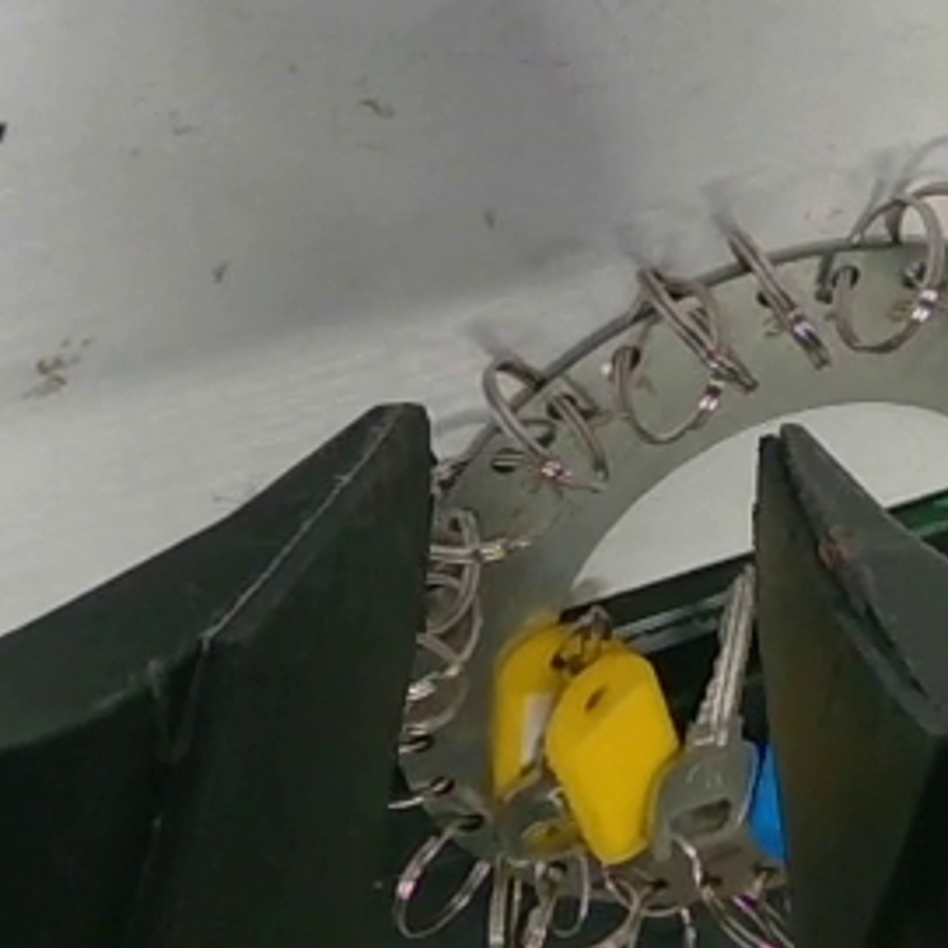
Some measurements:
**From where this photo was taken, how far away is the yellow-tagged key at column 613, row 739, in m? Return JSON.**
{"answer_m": 0.221}

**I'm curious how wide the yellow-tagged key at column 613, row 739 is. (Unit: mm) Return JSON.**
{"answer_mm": 22}

